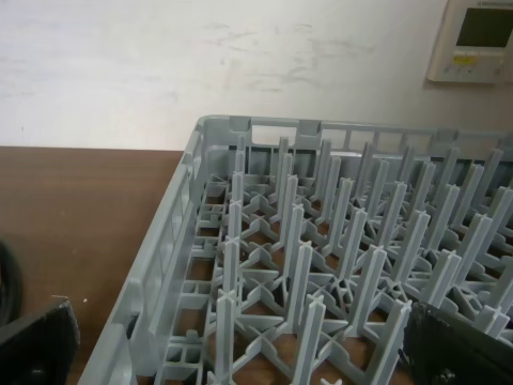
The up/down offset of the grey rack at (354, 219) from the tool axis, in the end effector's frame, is 74 millimetres down.
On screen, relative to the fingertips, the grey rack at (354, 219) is higher.
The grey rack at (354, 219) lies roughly 224 millimetres from the fingertips.
